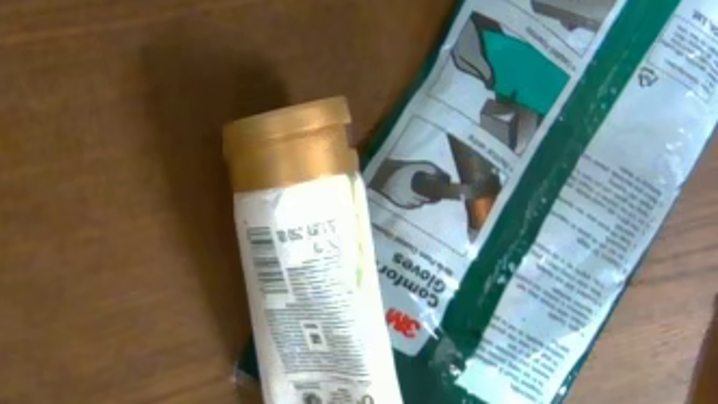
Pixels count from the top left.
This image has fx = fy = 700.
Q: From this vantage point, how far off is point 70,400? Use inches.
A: 10.3 in
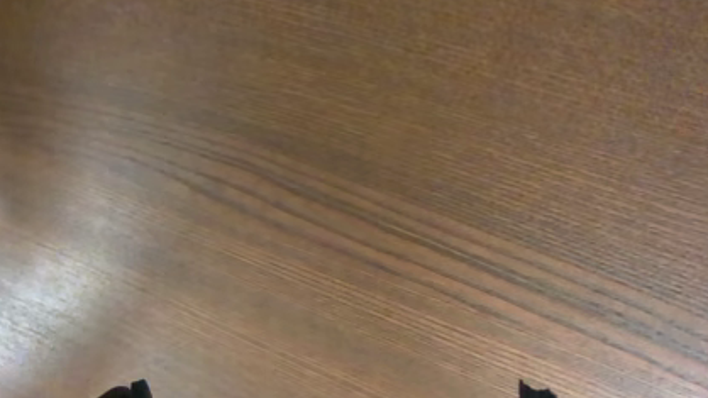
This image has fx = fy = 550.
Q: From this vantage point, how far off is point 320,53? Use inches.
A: 10.7 in
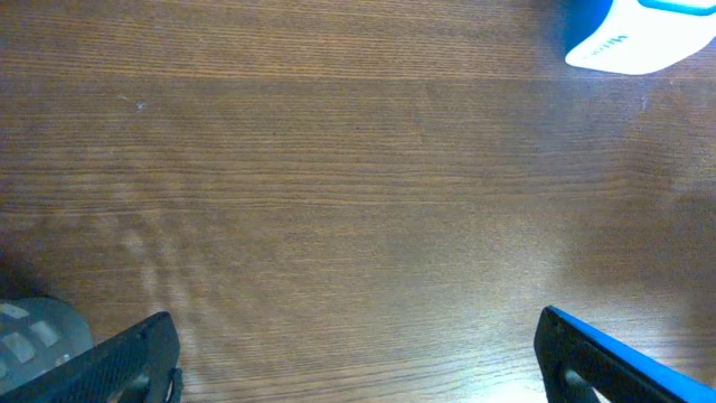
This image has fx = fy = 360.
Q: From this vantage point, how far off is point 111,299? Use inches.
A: 11.2 in
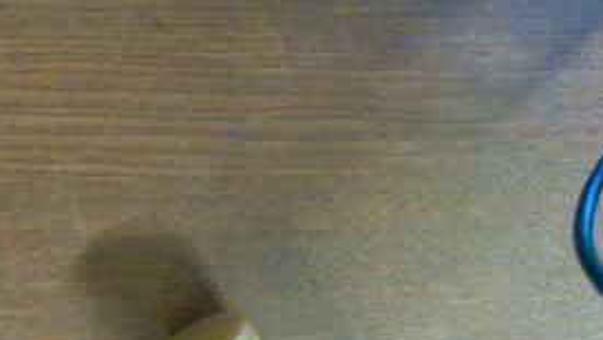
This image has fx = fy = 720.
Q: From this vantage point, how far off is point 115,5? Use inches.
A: 11.4 in
